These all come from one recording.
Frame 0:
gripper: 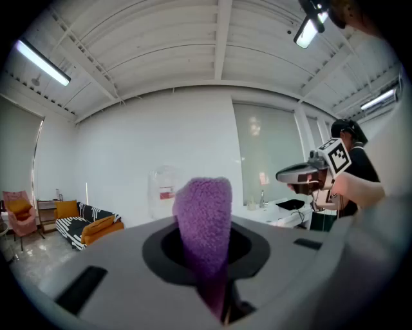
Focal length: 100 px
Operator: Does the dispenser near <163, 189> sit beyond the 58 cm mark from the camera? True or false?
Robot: true
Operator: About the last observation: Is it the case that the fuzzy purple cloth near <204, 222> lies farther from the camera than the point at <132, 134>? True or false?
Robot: false
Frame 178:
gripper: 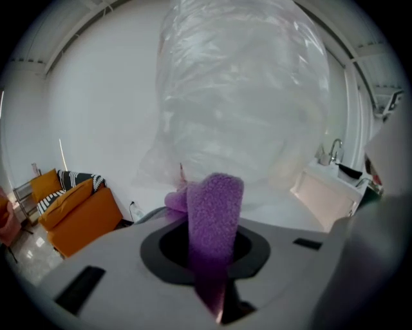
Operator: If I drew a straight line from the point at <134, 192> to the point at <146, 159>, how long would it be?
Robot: 33 cm
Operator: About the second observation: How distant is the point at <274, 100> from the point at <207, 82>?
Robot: 38 cm
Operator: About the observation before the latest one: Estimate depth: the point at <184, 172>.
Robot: 126 cm
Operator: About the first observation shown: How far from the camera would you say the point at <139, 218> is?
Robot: 117 cm
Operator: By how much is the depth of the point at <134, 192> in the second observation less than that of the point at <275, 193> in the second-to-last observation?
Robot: 69 cm
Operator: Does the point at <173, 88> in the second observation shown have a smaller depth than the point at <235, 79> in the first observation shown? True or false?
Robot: true
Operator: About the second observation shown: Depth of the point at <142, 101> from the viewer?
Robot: 47 cm
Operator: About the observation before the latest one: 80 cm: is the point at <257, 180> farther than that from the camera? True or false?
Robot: true
